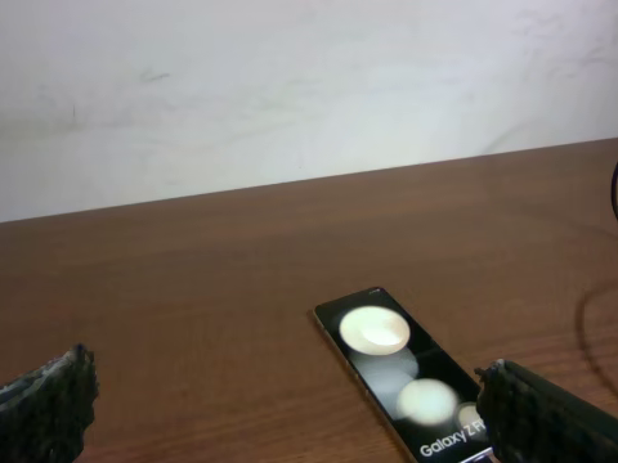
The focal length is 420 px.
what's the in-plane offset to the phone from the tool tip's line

right 0.087 m, down 0.151 m

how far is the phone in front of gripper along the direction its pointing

roughly 0.138 m

